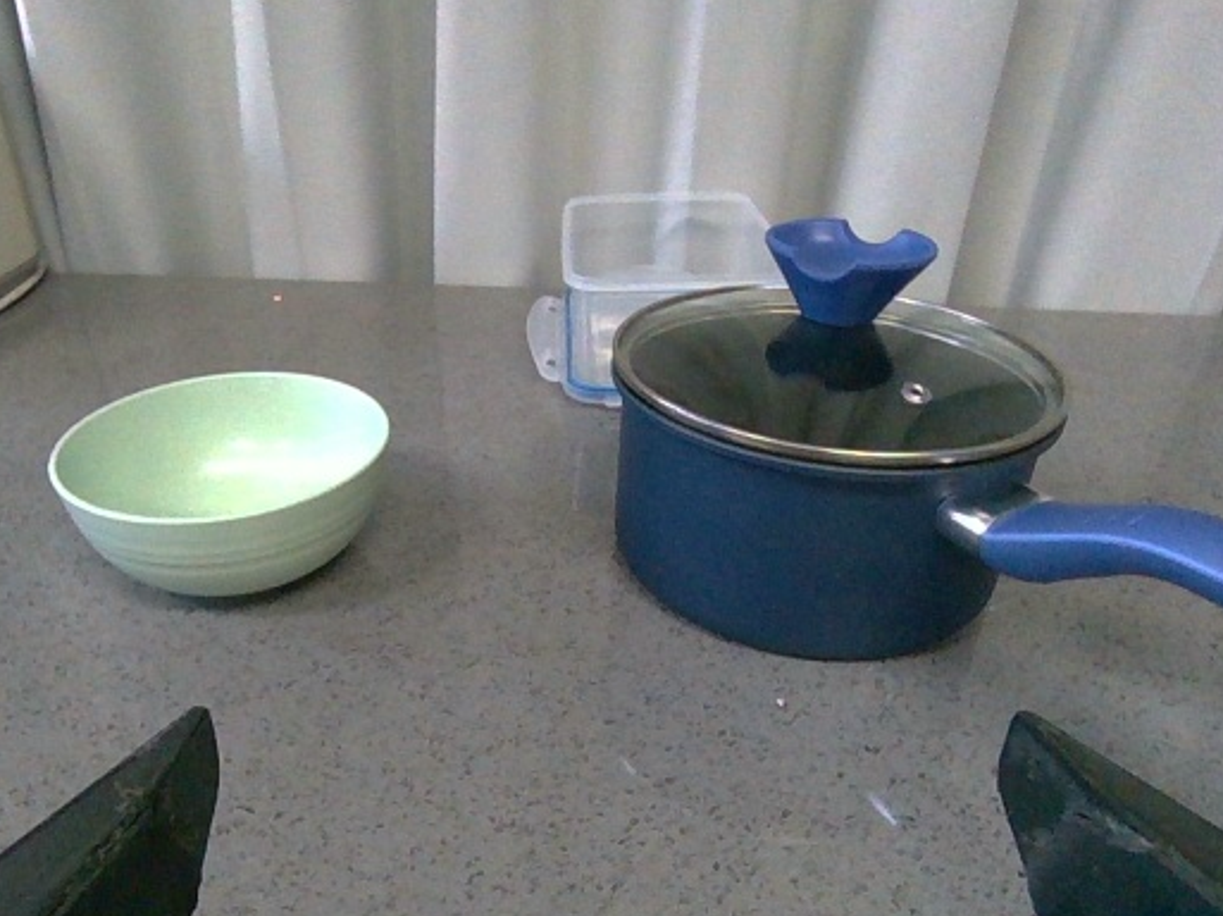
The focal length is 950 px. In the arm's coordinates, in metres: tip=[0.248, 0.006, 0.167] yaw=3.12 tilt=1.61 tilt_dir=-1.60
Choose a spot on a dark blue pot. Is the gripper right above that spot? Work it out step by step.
Dark blue pot: pixel (835, 499)
Spot straight below the gripper: below the picture
Offset right in the picture ≈ 0.095 m
Offset up in the picture ≈ 0.199 m
Picture right, in the arm's axes = (cos(yaw), sin(yaw)) = (cos(3.12), sin(3.12)) = (-1.000, 0.022)
Picture up, in the arm's axes = (-sin(yaw), cos(yaw)) = (-0.022, -1.000)
Move = offset right · picture right + offset up · picture up = 0.095 · (-1.000, 0.022) + 0.199 · (-0.022, -1.000) = (-0.099, -0.197) m
Target = tip + move = (0.248, 0.006) + (-0.099, -0.197) = (0.149, -0.191) m
Length of the move = √((-0.099)² + (-0.197)²) = 0.220 m
Lined up (within 0.02 m)? 0.220 ≥ 0.02, so no
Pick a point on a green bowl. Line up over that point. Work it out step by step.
Green bowl: pixel (220, 478)
Spot straight below the gripper: below the picture
Offset right in the picture ≈ -0.149 m
Offset up in the picture ≈ 0.322 m
Picture right, in the arm's axes = (cos(yaw), sin(yaw)) = (cos(3.12), sin(3.12)) = (-1.000, 0.022)
Picture up, in the arm's axes = (-sin(yaw), cos(yaw)) = (-0.022, -1.000)
Move = offset right · picture right + offset up · picture up = -0.149 · (-1.000, 0.022) + 0.322 · (-0.022, -1.000) = (0.142, -0.325) m
Target = tip + move = (0.248, 0.006) + (0.142, -0.325) = (0.390, -0.319) m
Length of the move = √(0.142² + (-0.325)²) = 0.355 m
Lined up already (within 0.02 m)? 0.355 ≥ 0.02, so no
